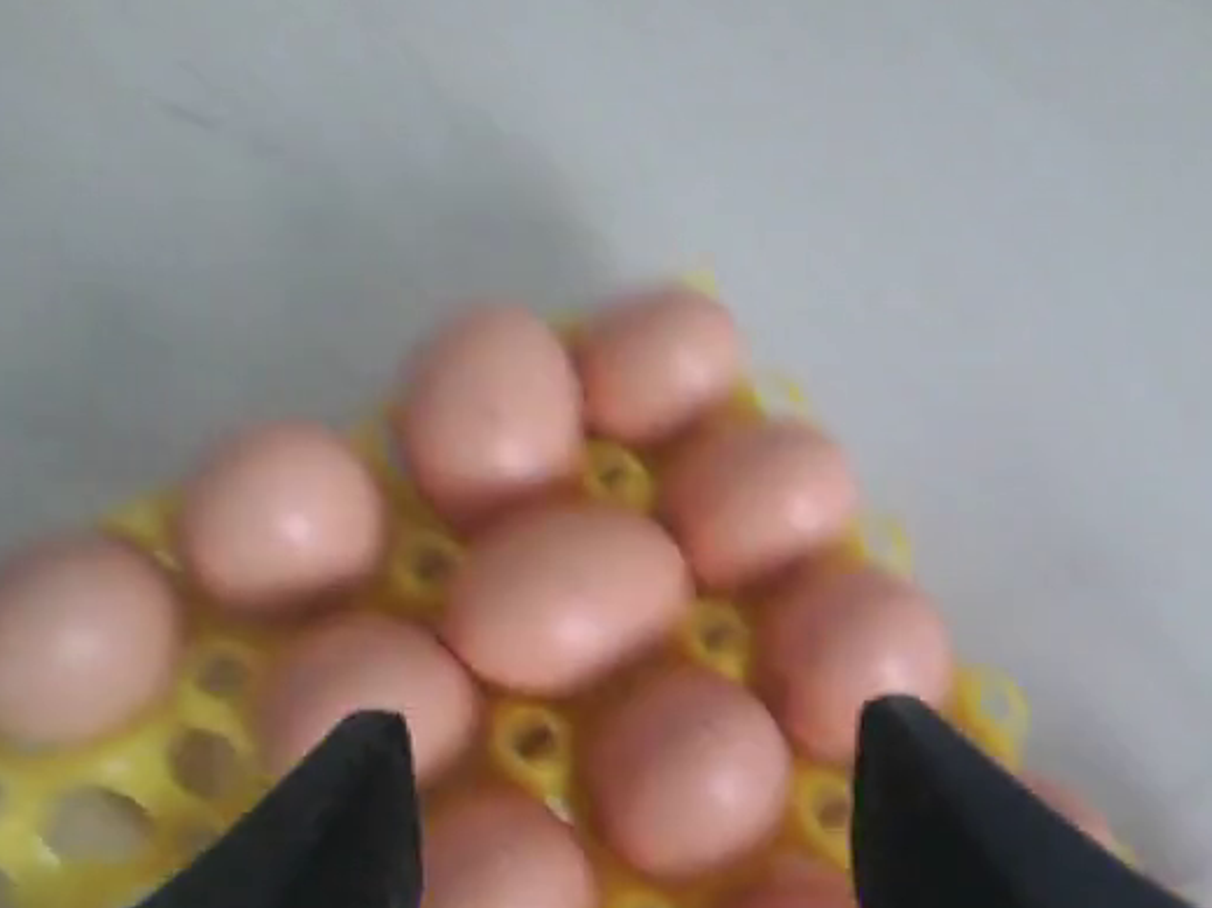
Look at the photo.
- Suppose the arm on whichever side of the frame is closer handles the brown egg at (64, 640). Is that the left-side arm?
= yes
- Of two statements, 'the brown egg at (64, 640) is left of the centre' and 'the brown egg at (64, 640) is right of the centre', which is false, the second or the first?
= the second
